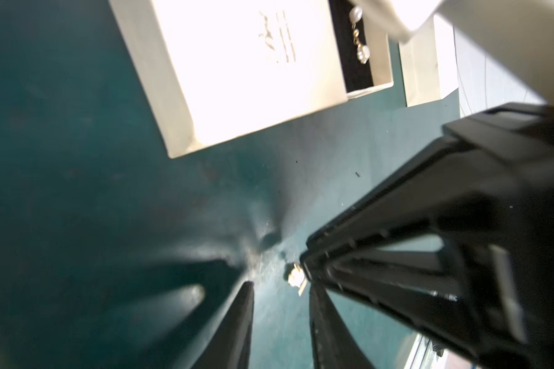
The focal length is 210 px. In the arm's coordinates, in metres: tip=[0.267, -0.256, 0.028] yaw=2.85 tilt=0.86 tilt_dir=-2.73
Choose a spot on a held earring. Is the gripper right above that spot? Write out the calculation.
Held earring: at (295, 277)
Where the gripper would land: (261, 283)
Error right in the picture ~ 0.023 m
Error up in the picture ~ -0.003 m
Picture right, in the arm's axes = (cos(yaw), sin(yaw)) = (cos(2.85), sin(2.85)) = (-0.958, 0.287)
Picture up, in the arm's axes = (-sin(yaw), cos(yaw)) = (-0.287, -0.958)
Move = error right * picture right + error up * picture up = 0.023 * (-0.958, 0.287) + (-0.003) * (-0.287, -0.958) = (-0.021, 0.009) m
Goal = tip + move = (0.267, -0.256) + (-0.021, 0.009) = (0.246, -0.247) m
Distance to move = sqrt((-0.021)**2 + 0.009**2) = 0.023 m
Lined up (within 0.02 m)? 0.023 >= 0.02, so no
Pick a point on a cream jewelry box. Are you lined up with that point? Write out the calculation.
Cream jewelry box: at (246, 63)
Where the gripper would land: (261, 283)
Error right in the picture ~ -0.032 m
Error up in the picture ~ 0.082 m
Picture right, in the arm's axes = (cos(yaw), sin(yaw)) = (cos(2.85), sin(2.85)) = (-0.958, 0.287)
Picture up, in the arm's axes = (-sin(yaw), cos(yaw)) = (-0.287, -0.958)
Move = error right * picture right + error up * picture up = -0.032 * (-0.958, 0.287) + 0.082 * (-0.287, -0.958) = (0.007, -0.088) m
Goal = tip + move = (0.267, -0.256) + (0.007, -0.088) = (0.274, -0.344) m
Distance to move = sqrt(0.007**2 + (-0.088)**2) = 0.088 m
Lined up (within 0.02 m)? 0.088 >= 0.02, so no
